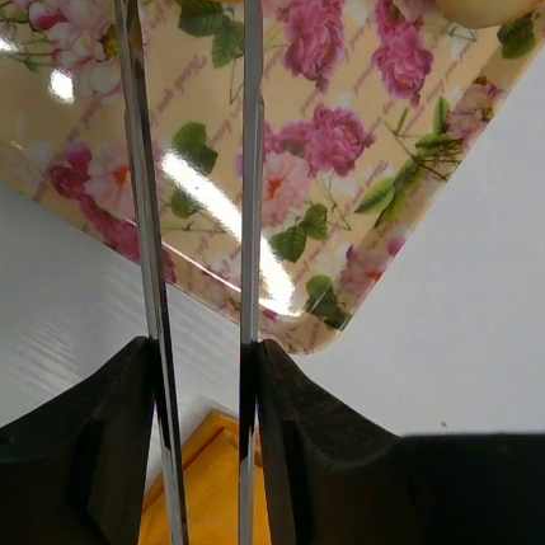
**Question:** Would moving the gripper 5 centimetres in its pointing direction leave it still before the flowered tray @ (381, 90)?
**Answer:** yes

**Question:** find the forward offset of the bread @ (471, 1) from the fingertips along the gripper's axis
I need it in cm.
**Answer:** Still 11 centimetres.

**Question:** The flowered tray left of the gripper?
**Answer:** no

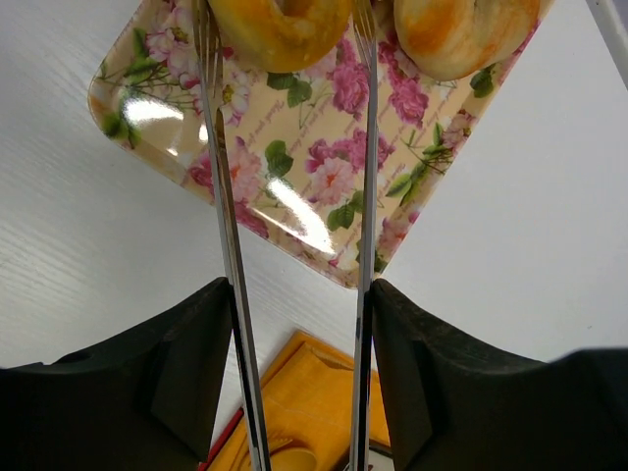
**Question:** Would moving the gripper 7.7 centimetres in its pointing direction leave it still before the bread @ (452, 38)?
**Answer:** yes

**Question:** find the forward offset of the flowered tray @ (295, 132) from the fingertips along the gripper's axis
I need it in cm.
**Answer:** Still 12 centimetres.

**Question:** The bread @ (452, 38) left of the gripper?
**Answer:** no

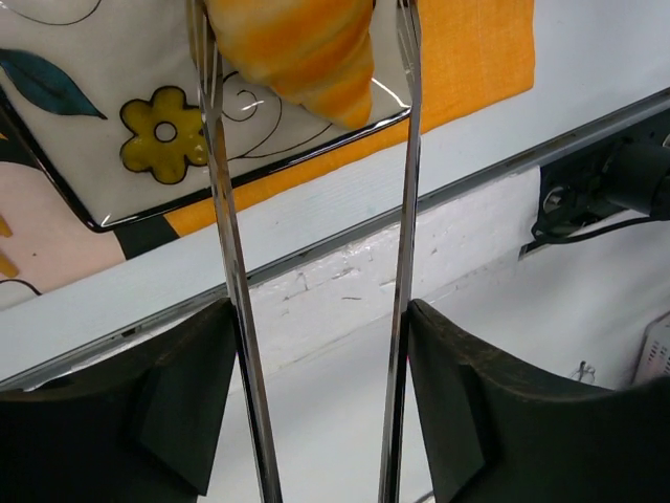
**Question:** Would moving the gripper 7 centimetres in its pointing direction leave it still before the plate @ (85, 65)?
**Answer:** yes

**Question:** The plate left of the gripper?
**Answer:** yes

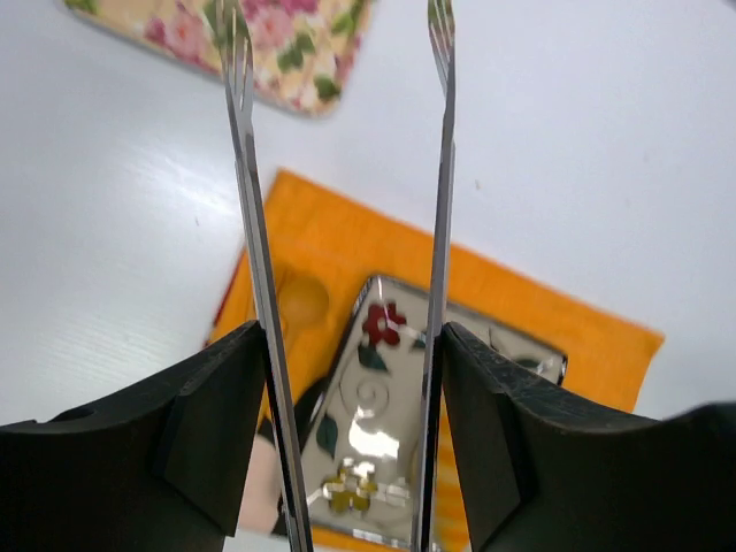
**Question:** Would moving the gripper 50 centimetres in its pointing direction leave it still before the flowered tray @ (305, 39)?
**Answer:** no

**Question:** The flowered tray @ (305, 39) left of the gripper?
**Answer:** yes

